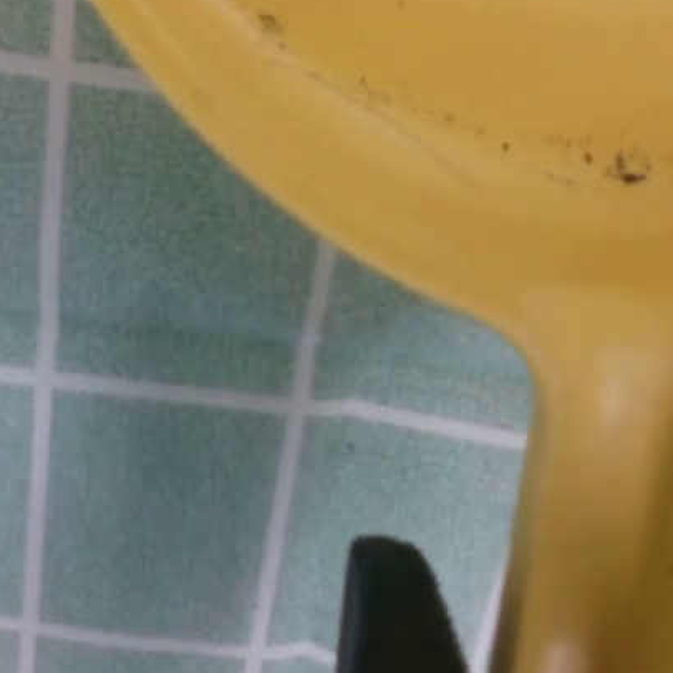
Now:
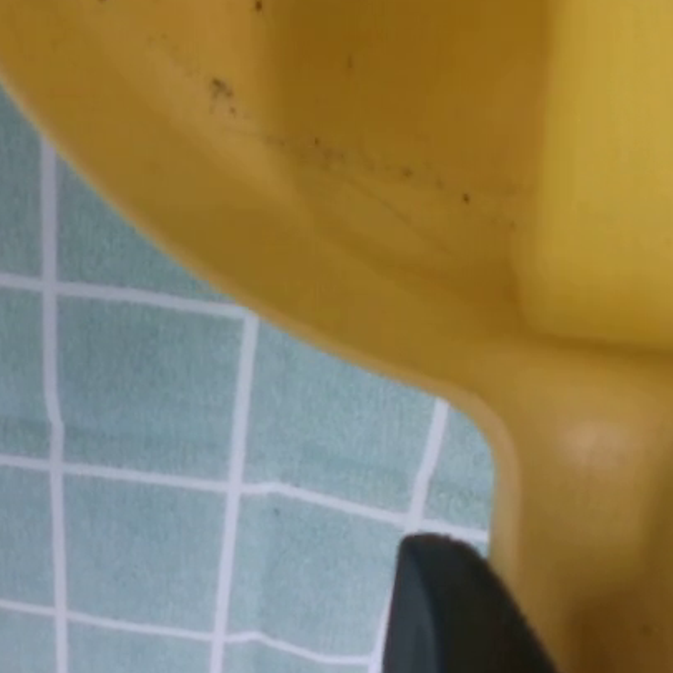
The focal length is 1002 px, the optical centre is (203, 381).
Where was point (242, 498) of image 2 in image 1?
[308, 423]
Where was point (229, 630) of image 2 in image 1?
[271, 641]
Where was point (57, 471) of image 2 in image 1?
[44, 387]
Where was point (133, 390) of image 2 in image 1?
[168, 247]
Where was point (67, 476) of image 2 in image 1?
[59, 395]
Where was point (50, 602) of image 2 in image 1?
[15, 609]
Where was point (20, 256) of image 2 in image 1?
[20, 19]
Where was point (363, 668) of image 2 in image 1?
out of view
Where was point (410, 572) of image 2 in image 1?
on the gripper
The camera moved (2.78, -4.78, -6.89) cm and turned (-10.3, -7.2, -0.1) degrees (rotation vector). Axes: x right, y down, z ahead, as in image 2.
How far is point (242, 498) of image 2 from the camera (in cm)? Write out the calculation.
In image 1: (308, 423)
Lens distortion: small
Without the rotation = (308, 423) rotated by (10.3, 7.2, 0.1) degrees = (440, 241)
Disparity in y = 241 − 498 = -257 px
Pixels from centre = 241 − 381 = -140 px
Depth = (focal length × move down − pixels from centre × move ahead) ÷ disparity = (1002 × (-4.78) − (-140) × (-6.89)) ÷ (-257) = (-4789.56 − 964.6) ÷ (-257) = -5754.16 ÷ (-257) = 22.4 cm
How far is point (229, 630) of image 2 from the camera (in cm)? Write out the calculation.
In image 1: (271, 641)
Lens distortion: small
Without the rotation = (271, 641) rotated by (10.3, 7.2, 0.1) degrees = (395, 458)
Disparity in y = 458 − 630 = -172 px
Pixels from centre = 458 − 381 = 77 px
Depth = (focal length × move down − pixels from centre × move ahead) ÷ disparity = (1002 × (-4.78) − 77 × (-6.89)) ÷ (-172) = (-4789.56 − (-530.53)) ÷ (-172) = -4259.03 ÷ (-172) = 24.8 cm
